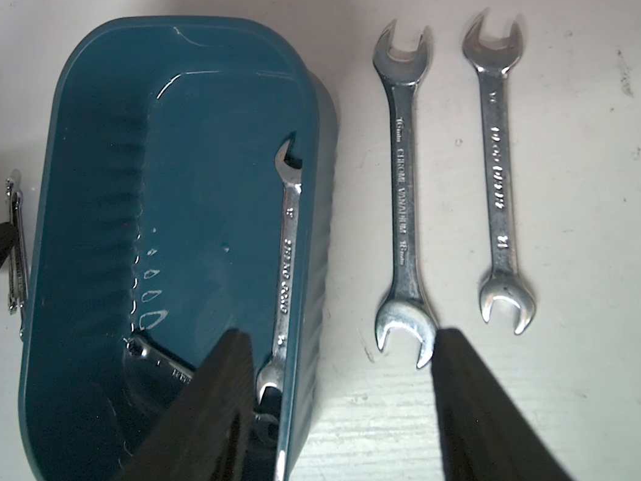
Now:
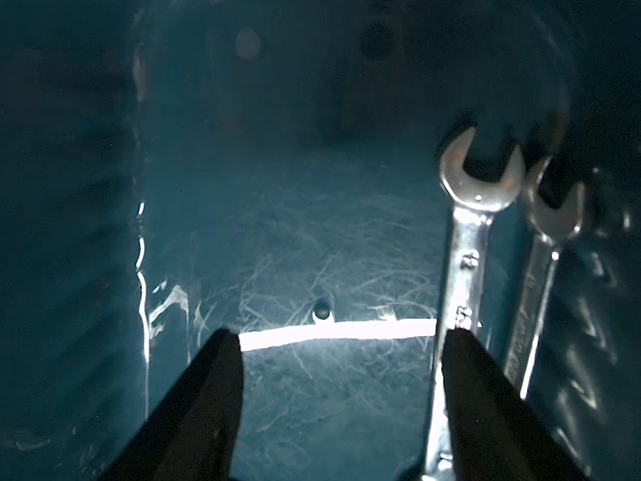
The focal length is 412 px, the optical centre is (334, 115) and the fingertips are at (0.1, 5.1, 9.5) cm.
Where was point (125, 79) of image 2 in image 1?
[143, 121]
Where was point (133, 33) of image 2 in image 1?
[146, 102]
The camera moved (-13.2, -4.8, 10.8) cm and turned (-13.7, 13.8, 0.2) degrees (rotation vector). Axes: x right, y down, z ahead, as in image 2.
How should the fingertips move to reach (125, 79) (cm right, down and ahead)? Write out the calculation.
Same point in image 1: (143, 121)
Lens distortion: small
Without the rotation = (143, 121) rotated by (13.7, -13.8, -0.2) degrees = (-4, 14)
Disparity in x = -4 - 125 = -129 px
Pixels from centre = -4 - 334 = -338 px
Depth = (focal length * move right - pixels from centre * move ahead) / disparity = (412 * (-13.2) - (-338) * 10.8) / (-129) = (-5438.4 - (-3650.4)) / (-129) = -1788 / (-129) = 13.9 cm
Right of the camera = (x - centre x) * depth / focal length = (125 - 334) * 13.9 / 412 = -7.1 cm
Down from the camera = (y - centre y) * depth / focal length = (79 - 115) * 13.9 / 412 = -1.2 cm
From the fingertips = (right, down, depth) - fingertips = (-7.1, -1.2, 13.9) - (0.1, 5.1, 9.5) = (-7.2, -6.3, 4.4) cm
Between the fingers? no
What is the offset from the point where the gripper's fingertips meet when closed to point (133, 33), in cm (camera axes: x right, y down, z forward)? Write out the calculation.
Same point in image 1: (146, 102)
Lens distortion: small
Without the rotation = (146, 102) rotated by (13.7, -13.8, -0.2) degrees = (-4, -10)
Disparity in x = -4 - 133 = -137 px
Pixels from centre = -4 - 334 = -338 px
Depth = (focal length * move right - pixels from centre * move ahead) / disparity = (412 * (-13.2) - (-338) * 10.8) / (-137) = (-5438.4 - (-3650.4)) / (-137) = -1788 / (-137) = 13.1 cm
Right of the camera: about -6.4 cm
Down from the camera: about -2.4 cm
From the fingertips = (right, down, depth) - fingertips = (-6.4, -2.4, 13.1) - (0.1, 5.1, 9.5) = (-6.5, -7.5, 3.6) cm
Between the fingers? no
